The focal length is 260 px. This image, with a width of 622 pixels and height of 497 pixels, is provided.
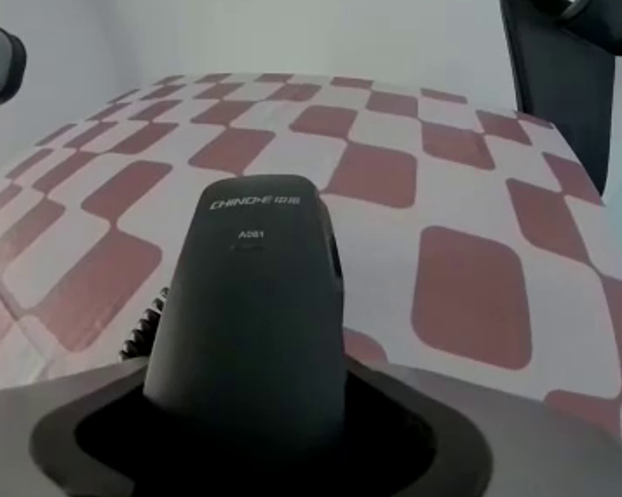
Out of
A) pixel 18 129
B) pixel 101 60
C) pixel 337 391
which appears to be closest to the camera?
pixel 337 391

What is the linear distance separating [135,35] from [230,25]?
0.57 meters

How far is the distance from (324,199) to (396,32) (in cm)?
84.1

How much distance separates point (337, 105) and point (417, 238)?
224 mm

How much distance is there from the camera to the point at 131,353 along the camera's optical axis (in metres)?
0.11

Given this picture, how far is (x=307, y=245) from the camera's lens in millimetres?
98

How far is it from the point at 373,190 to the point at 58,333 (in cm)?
23.0

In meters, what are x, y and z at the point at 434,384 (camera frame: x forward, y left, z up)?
(0.082, -0.042, -0.044)

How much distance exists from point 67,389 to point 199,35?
48.80 inches

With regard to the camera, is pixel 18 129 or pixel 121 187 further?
pixel 18 129

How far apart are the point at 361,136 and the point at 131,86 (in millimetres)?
1507

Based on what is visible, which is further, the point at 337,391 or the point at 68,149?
the point at 68,149

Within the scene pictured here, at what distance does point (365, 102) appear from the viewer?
31.9cm

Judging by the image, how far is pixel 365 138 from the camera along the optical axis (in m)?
0.25

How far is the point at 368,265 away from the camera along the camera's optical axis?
15.1 cm

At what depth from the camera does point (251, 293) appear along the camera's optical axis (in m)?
0.09

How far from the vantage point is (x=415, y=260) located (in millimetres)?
154

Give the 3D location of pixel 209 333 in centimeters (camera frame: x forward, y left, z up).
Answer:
(8.0, 3.2, -2.9)

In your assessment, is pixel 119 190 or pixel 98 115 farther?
pixel 98 115

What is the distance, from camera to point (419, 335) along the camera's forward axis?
0.12 metres

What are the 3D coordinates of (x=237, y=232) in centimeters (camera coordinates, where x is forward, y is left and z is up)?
(9.8, 2.8, 0.6)

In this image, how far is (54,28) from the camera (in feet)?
1.99

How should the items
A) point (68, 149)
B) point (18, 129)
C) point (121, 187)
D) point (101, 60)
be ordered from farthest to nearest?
point (101, 60), point (18, 129), point (68, 149), point (121, 187)
